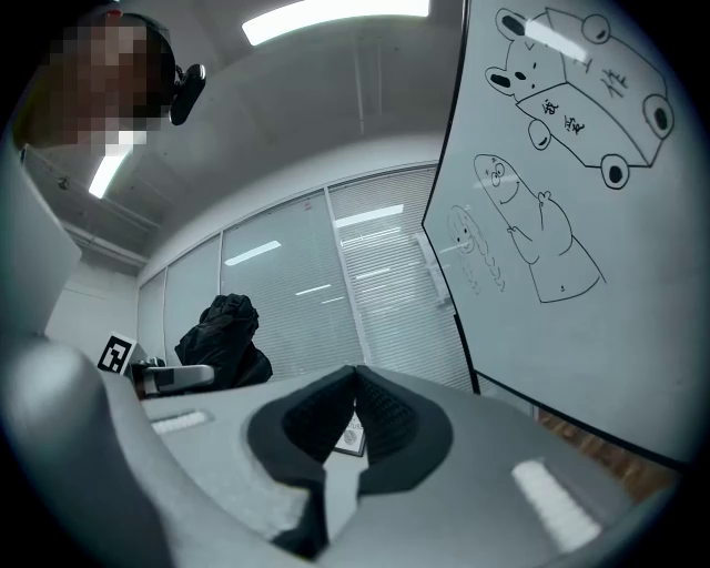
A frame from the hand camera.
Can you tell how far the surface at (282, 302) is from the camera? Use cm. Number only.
115.3
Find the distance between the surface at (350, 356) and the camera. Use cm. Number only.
100.5
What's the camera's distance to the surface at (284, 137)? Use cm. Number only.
172.3
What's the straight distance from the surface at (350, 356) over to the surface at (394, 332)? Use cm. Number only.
32.0
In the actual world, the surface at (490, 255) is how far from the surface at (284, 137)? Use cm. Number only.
265.7
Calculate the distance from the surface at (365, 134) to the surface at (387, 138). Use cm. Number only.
26.2
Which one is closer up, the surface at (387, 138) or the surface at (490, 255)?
surface at (490, 255)
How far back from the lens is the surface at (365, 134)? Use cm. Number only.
153.3
